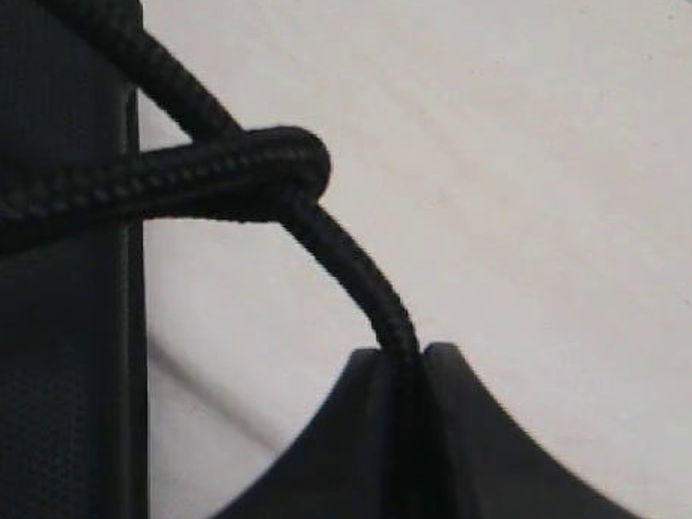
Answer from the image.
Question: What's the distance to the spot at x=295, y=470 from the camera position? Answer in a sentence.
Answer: It's roughly 83 millimetres from the lens.

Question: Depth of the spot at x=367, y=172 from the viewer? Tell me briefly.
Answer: 257 millimetres.

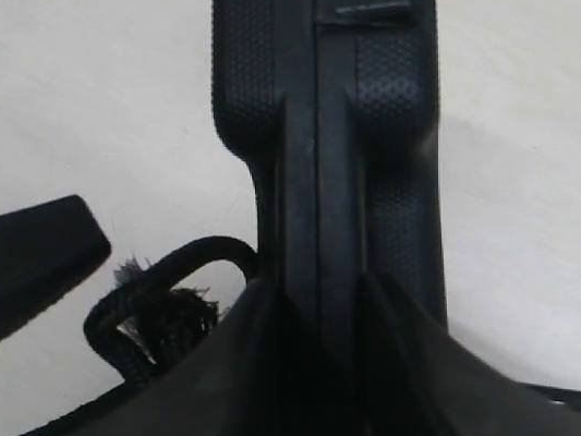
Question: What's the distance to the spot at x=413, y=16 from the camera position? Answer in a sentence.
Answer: It's roughly 120 millimetres from the lens.

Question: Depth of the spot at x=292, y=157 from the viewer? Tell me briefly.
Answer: 118 millimetres.

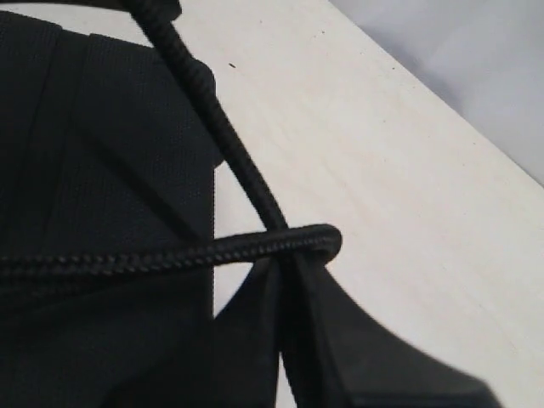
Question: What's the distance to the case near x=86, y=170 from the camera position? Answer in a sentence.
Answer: It's roughly 157 millimetres from the lens.

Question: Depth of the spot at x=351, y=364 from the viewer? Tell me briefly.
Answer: 64 millimetres.

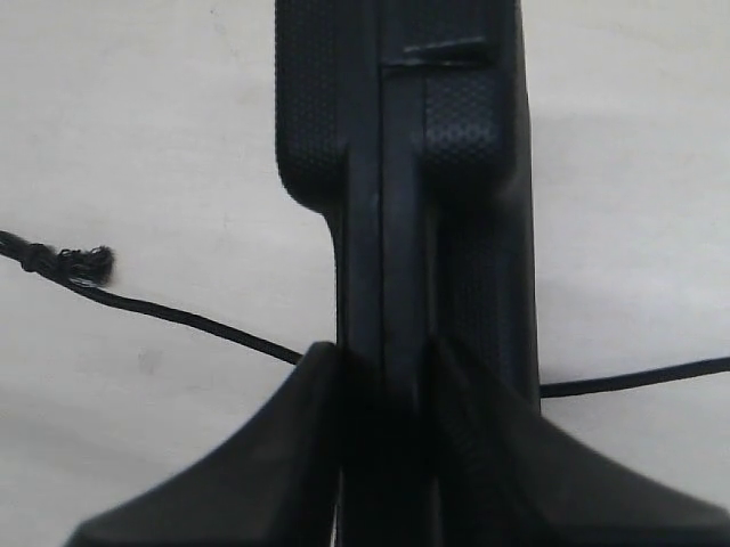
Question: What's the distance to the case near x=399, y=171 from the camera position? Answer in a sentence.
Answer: It's roughly 114 millimetres from the lens.

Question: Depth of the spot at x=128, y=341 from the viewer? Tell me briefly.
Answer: 367 millimetres.

